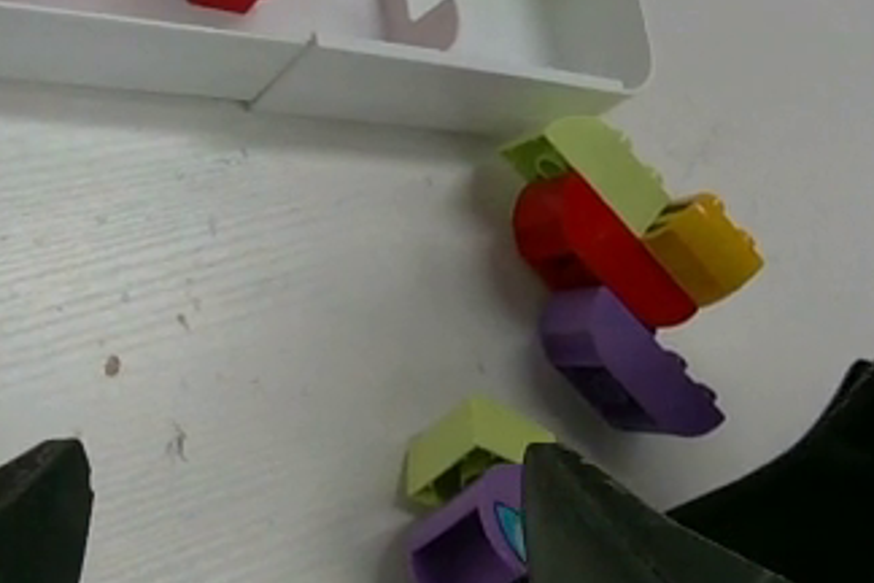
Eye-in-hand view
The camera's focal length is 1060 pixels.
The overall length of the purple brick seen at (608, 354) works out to 63 millimeters.
